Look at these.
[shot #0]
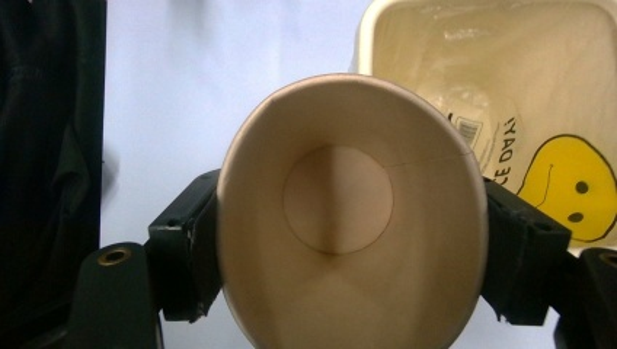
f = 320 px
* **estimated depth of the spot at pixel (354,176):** 145 mm
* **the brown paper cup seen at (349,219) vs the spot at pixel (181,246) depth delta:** 87 mm
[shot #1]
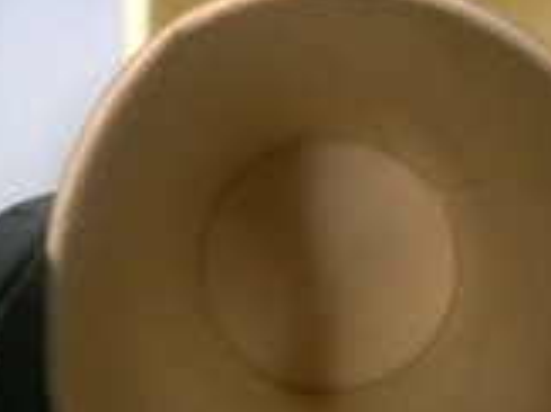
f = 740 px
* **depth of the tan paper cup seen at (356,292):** 150 mm
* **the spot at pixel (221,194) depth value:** 148 mm
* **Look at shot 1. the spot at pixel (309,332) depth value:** 152 mm
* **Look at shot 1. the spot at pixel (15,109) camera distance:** 337 mm
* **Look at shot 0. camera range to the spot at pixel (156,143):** 324 mm
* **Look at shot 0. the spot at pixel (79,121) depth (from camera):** 316 mm
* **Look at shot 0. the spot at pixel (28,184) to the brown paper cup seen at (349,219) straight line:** 319 mm
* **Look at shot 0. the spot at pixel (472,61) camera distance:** 263 mm
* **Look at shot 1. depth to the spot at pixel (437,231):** 144 mm
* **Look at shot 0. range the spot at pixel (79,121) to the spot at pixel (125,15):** 122 mm
